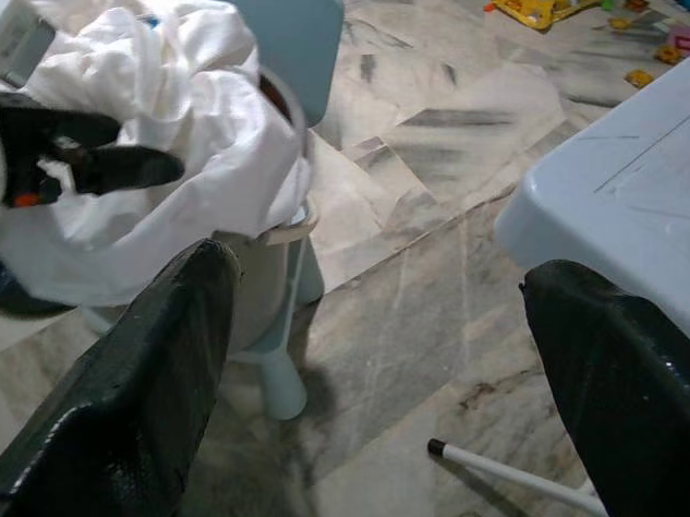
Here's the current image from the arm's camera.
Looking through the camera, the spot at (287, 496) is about 77.0 centimeters away.
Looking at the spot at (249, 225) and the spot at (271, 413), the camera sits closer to the spot at (249, 225).
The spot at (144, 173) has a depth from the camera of 28.8 centimeters.
